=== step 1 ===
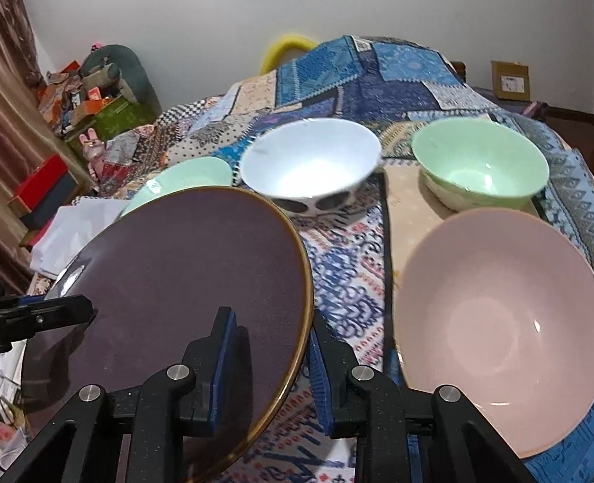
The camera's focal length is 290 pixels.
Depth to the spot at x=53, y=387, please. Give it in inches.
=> Around 4.3 in.
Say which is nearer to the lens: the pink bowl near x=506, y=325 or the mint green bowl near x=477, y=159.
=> The pink bowl.
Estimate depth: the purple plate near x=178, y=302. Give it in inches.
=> Around 5.6 in.
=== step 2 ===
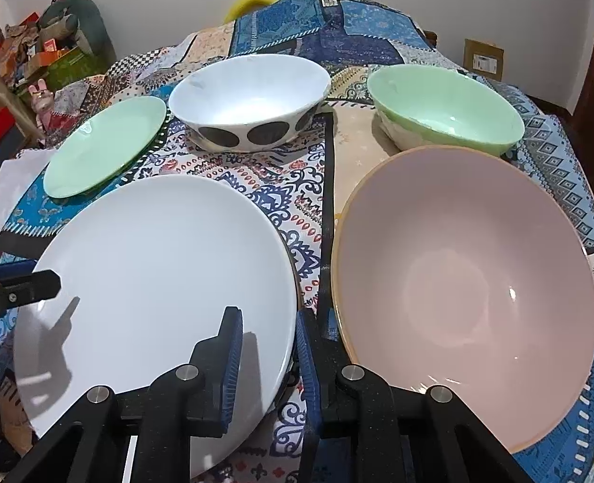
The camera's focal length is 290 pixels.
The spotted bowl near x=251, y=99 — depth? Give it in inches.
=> Around 11.0 in.
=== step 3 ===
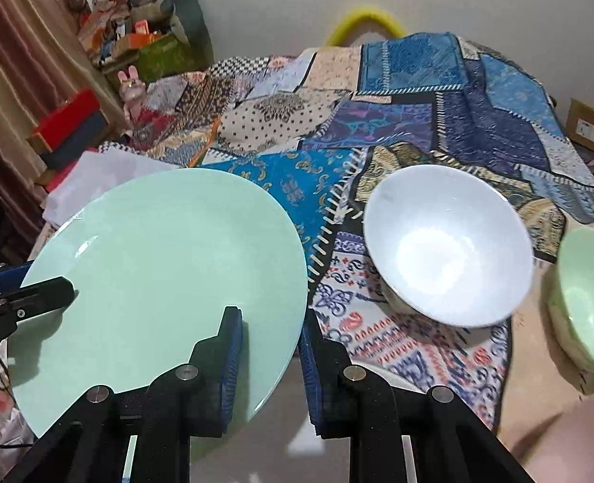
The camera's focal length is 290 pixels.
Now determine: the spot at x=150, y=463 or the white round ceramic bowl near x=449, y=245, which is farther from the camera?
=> The white round ceramic bowl near x=449, y=245.
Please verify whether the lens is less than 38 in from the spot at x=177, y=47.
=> No.
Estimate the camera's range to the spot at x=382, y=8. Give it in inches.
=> Around 39.9 in.
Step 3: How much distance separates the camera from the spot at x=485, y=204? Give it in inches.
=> Around 8.6 in.
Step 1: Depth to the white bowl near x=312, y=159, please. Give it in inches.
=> Around 13.2 in.
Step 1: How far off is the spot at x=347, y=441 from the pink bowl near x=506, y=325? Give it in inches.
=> Around 5.3 in.
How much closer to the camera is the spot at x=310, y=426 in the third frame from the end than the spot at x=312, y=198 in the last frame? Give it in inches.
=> 5.6 in.
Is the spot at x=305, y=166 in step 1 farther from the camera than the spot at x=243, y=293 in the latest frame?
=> Yes.
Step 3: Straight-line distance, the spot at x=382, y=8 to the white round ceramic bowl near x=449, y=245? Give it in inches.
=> Around 53.9 in.
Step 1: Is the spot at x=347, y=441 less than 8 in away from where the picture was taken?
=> Yes.
